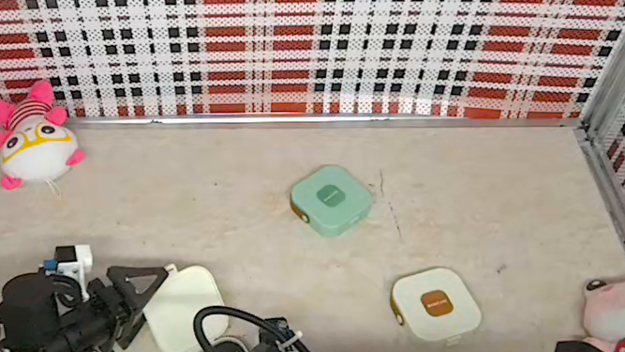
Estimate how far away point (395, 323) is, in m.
0.978
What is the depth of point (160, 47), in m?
1.170
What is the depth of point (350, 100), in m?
1.271
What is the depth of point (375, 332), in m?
0.967
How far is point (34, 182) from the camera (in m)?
1.115
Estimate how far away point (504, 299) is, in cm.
101.1
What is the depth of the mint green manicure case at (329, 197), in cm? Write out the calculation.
Edge pixels: (302, 170), (356, 224)
True size ≈ 12.9 cm
Apparent size = √((356 − 302)² + (224 − 170)²) = 76 px
Focal length ≈ 690 px
Depth = focal length × true size ÷ apparent size = 690 × 12.9 ÷ 76 = 117.1 cm
